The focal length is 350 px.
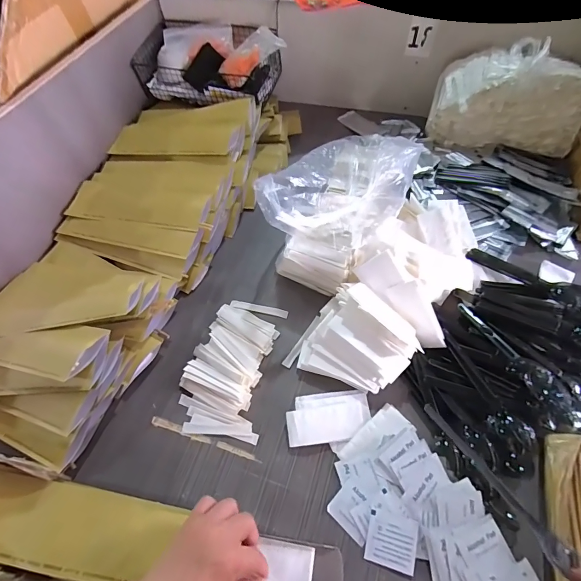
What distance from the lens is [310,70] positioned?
2.475 ft

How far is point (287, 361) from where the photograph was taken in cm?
49.3

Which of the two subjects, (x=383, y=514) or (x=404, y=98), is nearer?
(x=383, y=514)

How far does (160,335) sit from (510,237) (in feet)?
1.889

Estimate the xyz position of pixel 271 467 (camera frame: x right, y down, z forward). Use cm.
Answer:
(-2.3, 21.5, 42.3)

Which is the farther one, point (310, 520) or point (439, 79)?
point (439, 79)

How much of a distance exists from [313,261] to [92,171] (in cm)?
48.4

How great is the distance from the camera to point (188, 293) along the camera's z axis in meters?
0.561

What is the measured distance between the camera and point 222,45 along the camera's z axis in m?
0.698

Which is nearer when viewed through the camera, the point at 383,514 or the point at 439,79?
the point at 383,514

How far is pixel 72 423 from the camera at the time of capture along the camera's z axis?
0.411 m

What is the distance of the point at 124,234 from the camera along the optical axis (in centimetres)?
57.5

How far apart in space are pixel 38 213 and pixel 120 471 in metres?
0.436

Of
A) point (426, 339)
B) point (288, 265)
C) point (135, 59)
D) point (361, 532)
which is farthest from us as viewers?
point (135, 59)

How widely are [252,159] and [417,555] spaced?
2.148ft

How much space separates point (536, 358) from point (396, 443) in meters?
0.213

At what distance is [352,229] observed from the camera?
50.8cm

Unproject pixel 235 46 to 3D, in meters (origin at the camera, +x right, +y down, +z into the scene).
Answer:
(-0.113, -0.500, 0.714)

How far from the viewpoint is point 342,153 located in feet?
1.895

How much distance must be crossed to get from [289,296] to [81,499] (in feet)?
1.178

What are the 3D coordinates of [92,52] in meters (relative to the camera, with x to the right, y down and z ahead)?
(-0.335, -0.403, 0.589)

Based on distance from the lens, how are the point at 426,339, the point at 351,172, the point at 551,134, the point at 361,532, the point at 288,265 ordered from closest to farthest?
1. the point at 361,532
2. the point at 426,339
3. the point at 288,265
4. the point at 351,172
5. the point at 551,134

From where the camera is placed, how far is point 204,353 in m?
0.494
